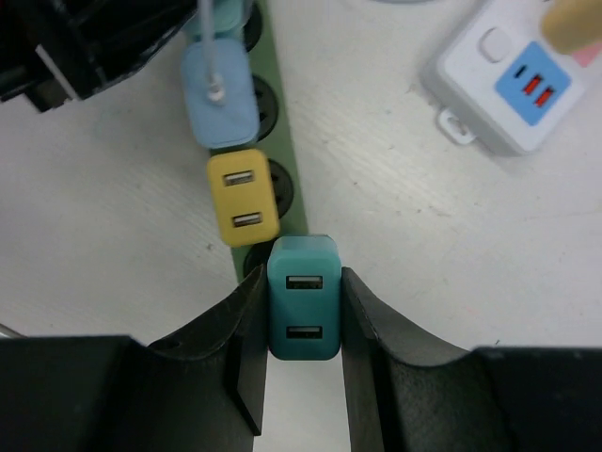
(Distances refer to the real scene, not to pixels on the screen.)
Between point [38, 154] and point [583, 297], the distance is 37.1 centimeters.
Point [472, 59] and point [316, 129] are 9.4 centimeters apart.
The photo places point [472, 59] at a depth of 19.9 centimeters.
